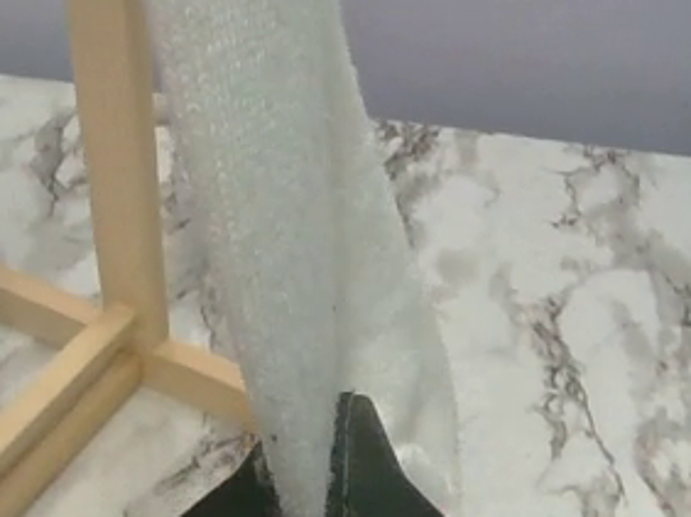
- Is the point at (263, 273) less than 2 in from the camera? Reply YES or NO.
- NO
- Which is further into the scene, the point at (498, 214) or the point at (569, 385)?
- the point at (498, 214)
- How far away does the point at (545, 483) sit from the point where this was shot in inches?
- 15 in
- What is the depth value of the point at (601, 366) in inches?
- 17 in
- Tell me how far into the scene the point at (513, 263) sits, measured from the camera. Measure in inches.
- 19 in
